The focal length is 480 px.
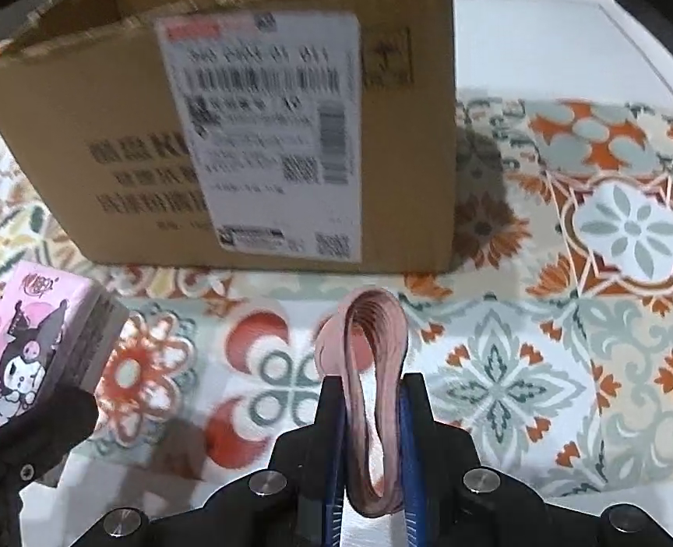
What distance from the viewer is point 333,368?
0.412 feet

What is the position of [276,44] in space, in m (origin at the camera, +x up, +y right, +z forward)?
(0.076, -0.021, 0.147)

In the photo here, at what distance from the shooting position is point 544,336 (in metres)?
0.205

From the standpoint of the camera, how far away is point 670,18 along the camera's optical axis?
1.980 m

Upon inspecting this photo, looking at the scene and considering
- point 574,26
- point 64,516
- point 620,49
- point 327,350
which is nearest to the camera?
point 327,350

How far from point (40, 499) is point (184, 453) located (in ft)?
0.289

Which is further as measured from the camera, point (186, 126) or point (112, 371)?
point (112, 371)

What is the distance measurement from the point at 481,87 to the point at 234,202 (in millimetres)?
237

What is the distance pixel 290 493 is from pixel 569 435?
0.145 m

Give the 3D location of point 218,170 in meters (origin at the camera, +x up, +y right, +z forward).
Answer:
(0.044, -0.051, 0.198)

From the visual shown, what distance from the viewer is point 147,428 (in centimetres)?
20.8

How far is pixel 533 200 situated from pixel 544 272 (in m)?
0.054

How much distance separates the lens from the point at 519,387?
0.630ft

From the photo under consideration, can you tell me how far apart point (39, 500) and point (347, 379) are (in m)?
0.190

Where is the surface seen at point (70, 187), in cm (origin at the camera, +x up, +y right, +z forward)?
(4.4, -14.1, 22.3)

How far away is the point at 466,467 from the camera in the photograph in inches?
3.16

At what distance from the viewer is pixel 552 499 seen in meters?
0.159

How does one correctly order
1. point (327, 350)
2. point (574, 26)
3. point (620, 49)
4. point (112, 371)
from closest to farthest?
1. point (327, 350)
2. point (112, 371)
3. point (620, 49)
4. point (574, 26)

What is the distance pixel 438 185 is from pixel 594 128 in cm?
19.0

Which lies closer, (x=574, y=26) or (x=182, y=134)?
(x=182, y=134)

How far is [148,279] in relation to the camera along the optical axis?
26.9 cm

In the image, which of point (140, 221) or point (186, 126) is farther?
point (140, 221)

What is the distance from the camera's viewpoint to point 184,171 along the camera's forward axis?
20.2cm
